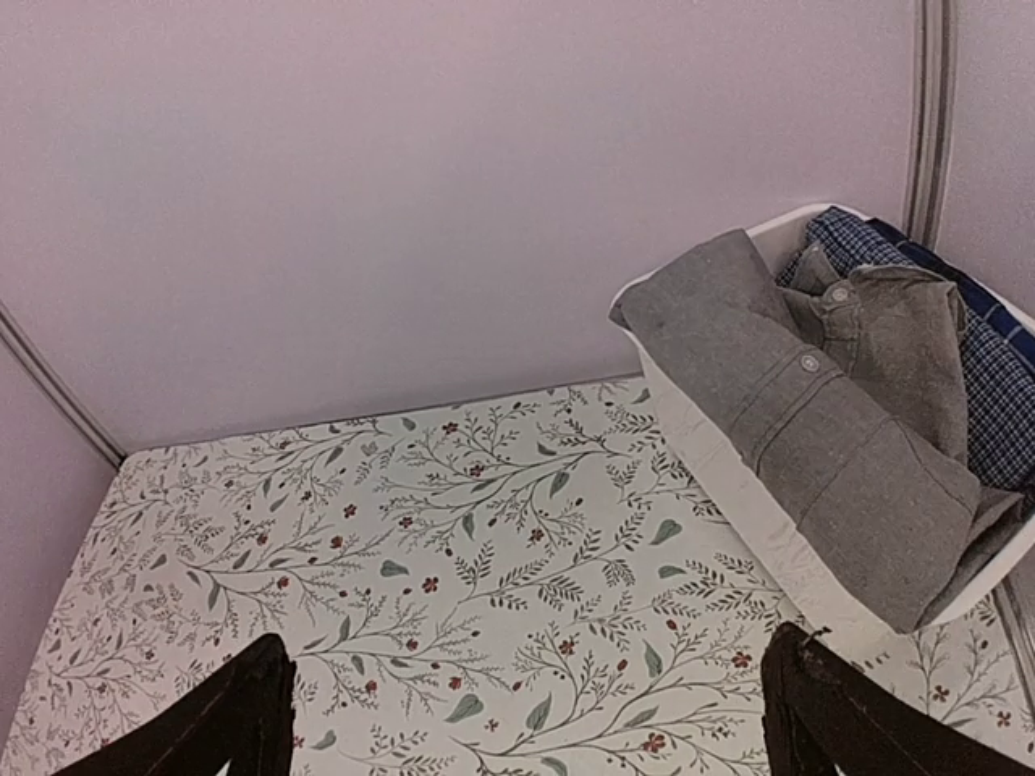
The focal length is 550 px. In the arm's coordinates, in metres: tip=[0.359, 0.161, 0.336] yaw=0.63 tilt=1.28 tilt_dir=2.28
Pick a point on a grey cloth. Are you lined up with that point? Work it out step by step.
Grey cloth: at (890, 508)
Spot straight below the gripper: below the image
Offset right in the image ≈ 0.147 m
Offset up in the image ≈ 0.086 m
Image right, in the arm's axes = (cos(yaw), sin(yaw)) = (cos(0.63), sin(0.63)) = (0.808, 0.589)
Image up, in the arm's axes = (-sin(yaw), cos(yaw)) = (-0.589, 0.808)
Move = offset right × image right + offset up × image up = 0.147 × (0.808, 0.589) + 0.086 × (-0.589, 0.808) = (0.068, 0.156) m
Target = tip + move = (0.359, 0.161) + (0.068, 0.156) = (0.427, 0.317) m
Distance to move = √(0.068² + 0.156²) = 0.170 m
Lined up (within 0.02 m)? 0.170 ≥ 0.02, so no
